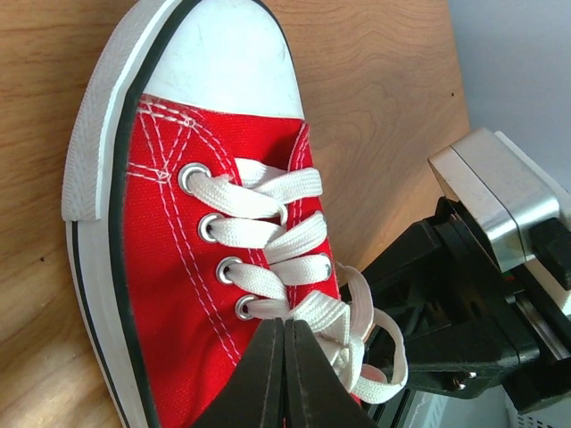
From the camera, how far is the white sole at 94,134, in millimeters?

93mm

Say the depth of the white rubber toe cap at 224,62. [millimeters]

106mm

Find the real distance, not the image one, between the spot at pixel 253,193 and the white rubber toe cap at 224,62. [millimeters]

41mm

how far apart the spot at pixel 77,150 and the white sole at 94,134
[millimeters]

8mm

What distance is the spot at pixel 545,251 from the camera at, in millimeters?

107mm

